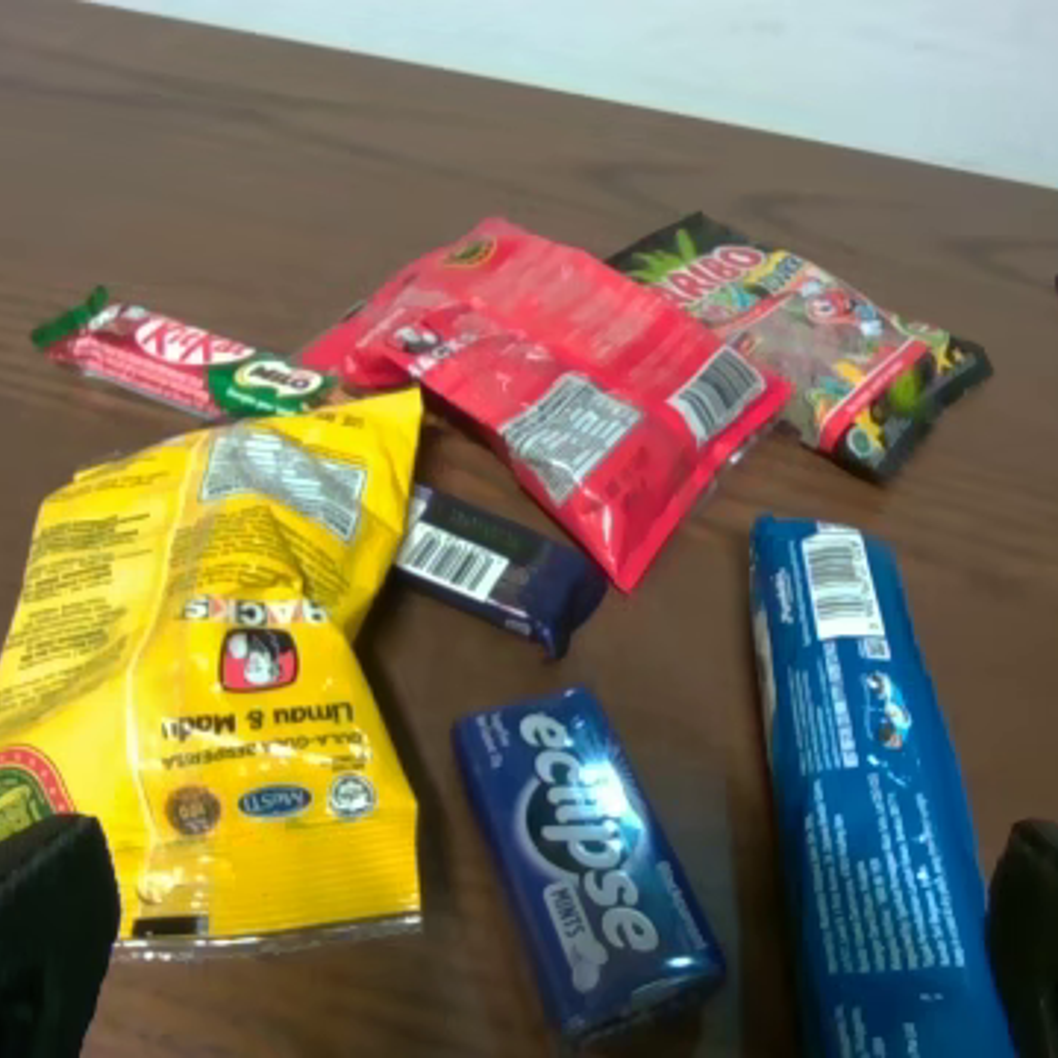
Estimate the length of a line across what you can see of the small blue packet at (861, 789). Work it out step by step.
True size ≈ 4.3 cm
Opposite edges: (774, 800), (960, 777)
Size in the image = √((960 - 774)² + (800 - 777)²) = 187 px
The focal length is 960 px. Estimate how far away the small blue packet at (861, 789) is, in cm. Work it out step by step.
Distance = focal length · true size / size in the image = 960 · 4.3 / 187 = 22.1 cm
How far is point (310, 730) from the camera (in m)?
0.208
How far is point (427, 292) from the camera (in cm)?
34.3
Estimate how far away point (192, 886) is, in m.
0.190
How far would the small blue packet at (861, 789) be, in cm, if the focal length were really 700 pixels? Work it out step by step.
Distance = focal length · true size / size in the image = 700 · 4.3 / 187 = 16.1 cm
